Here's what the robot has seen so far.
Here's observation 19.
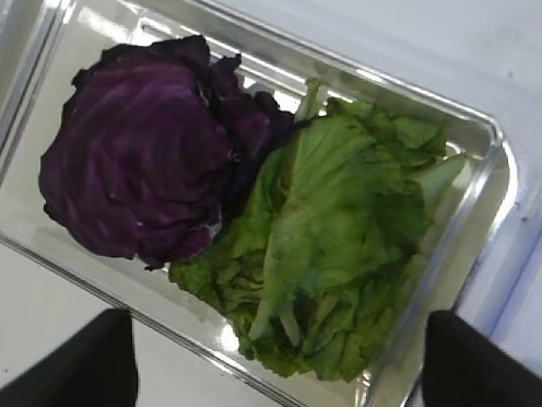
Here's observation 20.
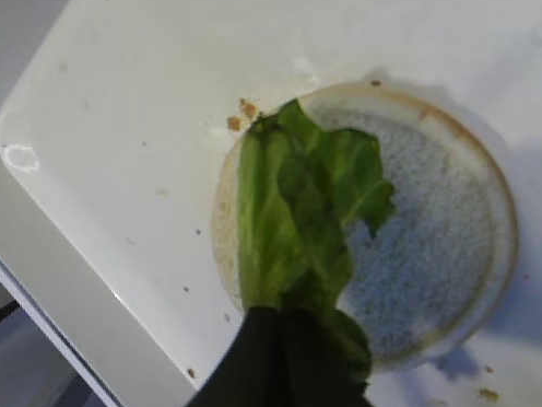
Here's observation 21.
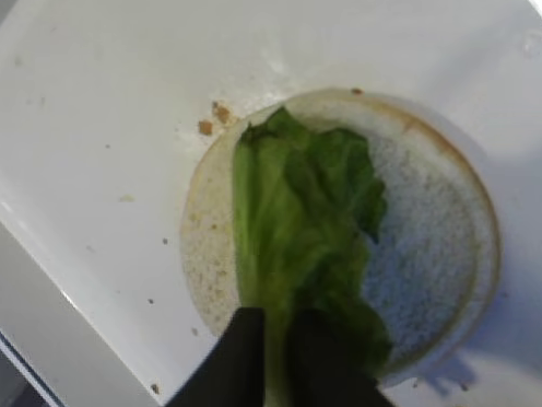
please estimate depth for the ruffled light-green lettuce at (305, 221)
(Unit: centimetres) 11.5 cm
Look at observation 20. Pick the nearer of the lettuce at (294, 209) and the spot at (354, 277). the lettuce at (294, 209)
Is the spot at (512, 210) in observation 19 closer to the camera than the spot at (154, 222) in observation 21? nope
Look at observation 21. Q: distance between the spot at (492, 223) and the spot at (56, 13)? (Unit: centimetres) 14.5 cm
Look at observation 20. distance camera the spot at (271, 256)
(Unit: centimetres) 11.3 cm
